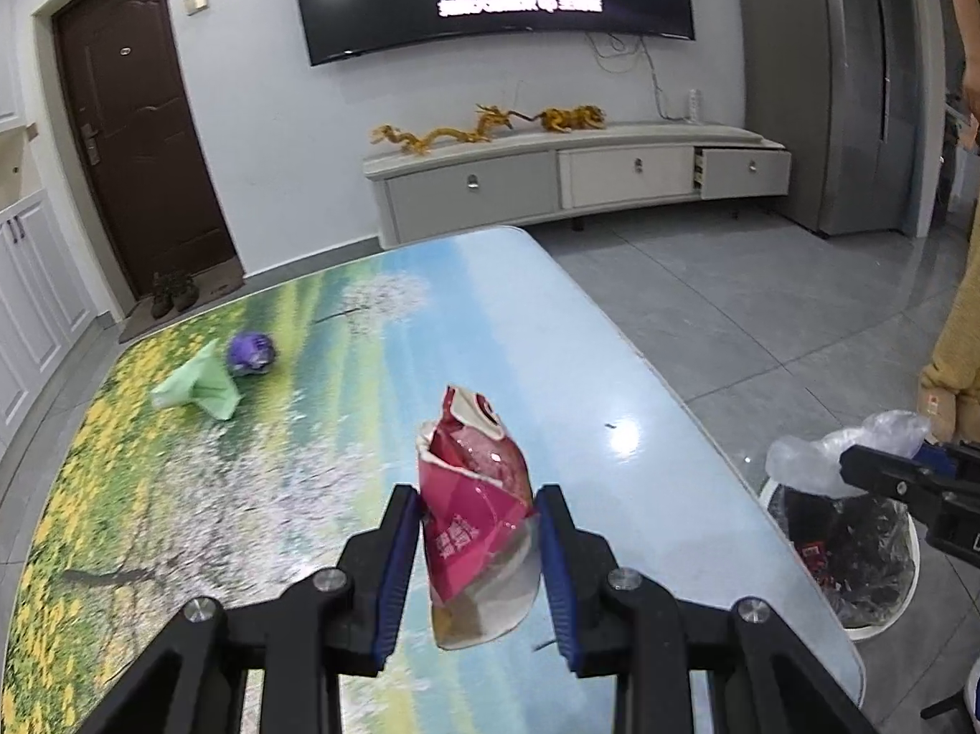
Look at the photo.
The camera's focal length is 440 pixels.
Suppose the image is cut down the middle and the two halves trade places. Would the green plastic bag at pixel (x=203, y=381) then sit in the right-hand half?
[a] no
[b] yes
b
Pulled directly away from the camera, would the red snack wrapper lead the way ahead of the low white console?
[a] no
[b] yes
a
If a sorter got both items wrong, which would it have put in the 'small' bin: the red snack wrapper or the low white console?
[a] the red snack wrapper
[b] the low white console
b
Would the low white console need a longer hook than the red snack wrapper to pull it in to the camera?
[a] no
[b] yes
b
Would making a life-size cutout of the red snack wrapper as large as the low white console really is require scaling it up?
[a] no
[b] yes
b
